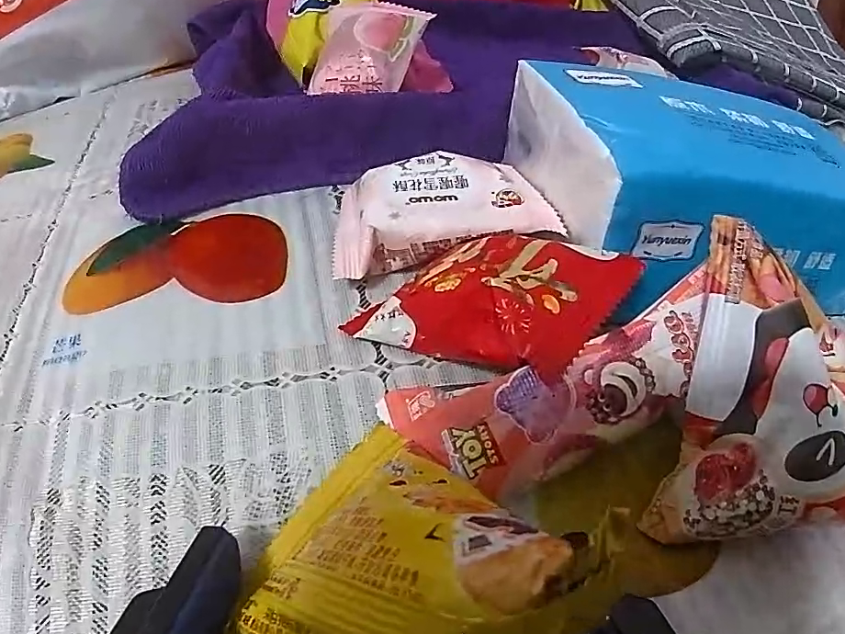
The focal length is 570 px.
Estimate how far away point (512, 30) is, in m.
0.332
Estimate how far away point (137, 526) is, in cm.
12.0
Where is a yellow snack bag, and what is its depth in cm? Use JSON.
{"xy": [411, 615], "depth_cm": 7.9}
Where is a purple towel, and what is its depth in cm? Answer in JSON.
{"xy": [253, 138], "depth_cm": 18.7}
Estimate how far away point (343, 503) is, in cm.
10.6
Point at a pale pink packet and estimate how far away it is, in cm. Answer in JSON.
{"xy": [406, 212], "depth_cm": 16.6}
